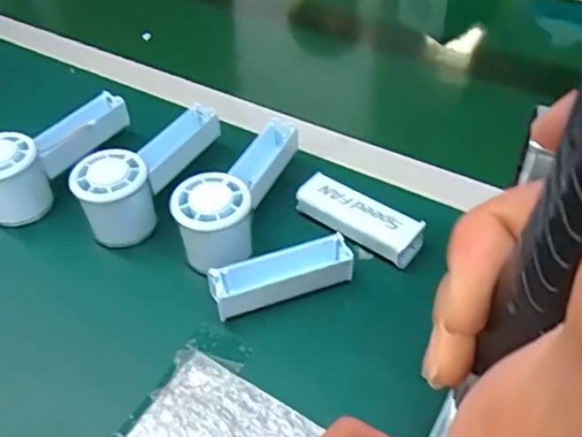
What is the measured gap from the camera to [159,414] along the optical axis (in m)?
0.36

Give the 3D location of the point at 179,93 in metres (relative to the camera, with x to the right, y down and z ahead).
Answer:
(-0.121, -0.137, 0.622)

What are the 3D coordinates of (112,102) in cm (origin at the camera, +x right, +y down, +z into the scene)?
(-16.6, -10.8, 53.1)

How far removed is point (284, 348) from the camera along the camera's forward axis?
424 millimetres

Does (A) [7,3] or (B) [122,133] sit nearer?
(B) [122,133]

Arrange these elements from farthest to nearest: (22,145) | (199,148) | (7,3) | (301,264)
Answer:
(7,3)
(199,148)
(22,145)
(301,264)

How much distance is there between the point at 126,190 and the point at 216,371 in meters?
0.15

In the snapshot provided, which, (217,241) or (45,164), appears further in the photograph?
(45,164)

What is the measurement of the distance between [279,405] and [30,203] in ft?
0.89

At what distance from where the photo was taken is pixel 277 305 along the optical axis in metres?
0.42

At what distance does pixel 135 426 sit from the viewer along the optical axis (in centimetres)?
35.1

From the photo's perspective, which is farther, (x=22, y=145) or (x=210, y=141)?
(x=210, y=141)

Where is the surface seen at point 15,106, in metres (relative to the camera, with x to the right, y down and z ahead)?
(-0.486, -0.197, 1.005)

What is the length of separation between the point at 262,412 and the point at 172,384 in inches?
2.47

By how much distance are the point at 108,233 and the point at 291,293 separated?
15.8 cm

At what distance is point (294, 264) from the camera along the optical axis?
41.2 centimetres

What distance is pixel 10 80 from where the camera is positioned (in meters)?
0.93

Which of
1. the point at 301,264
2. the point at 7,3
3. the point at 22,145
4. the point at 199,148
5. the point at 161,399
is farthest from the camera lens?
the point at 7,3

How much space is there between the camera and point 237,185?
1.393 ft

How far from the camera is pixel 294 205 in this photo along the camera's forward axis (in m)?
0.48

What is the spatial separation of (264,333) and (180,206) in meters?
0.11

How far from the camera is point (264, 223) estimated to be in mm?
476

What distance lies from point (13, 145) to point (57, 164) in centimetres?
4.2
